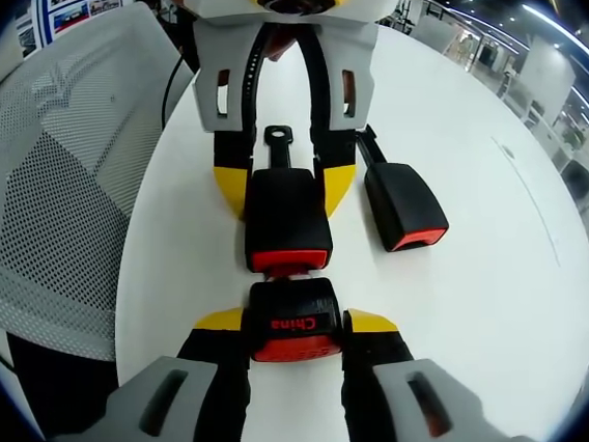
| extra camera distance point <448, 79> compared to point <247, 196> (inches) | 9.9 |
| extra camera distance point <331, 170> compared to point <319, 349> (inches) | 1.3 |
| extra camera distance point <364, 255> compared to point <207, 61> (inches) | 2.8 |
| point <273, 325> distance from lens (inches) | 4.0 |
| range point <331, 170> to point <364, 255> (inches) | 2.5 |
